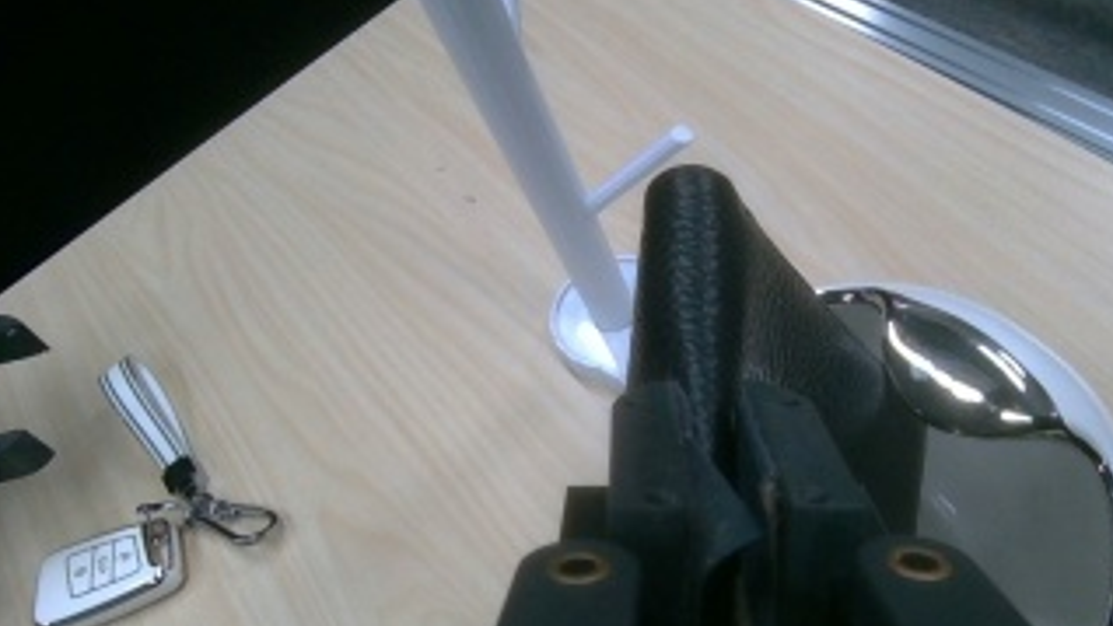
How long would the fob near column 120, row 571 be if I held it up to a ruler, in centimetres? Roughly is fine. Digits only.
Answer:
7
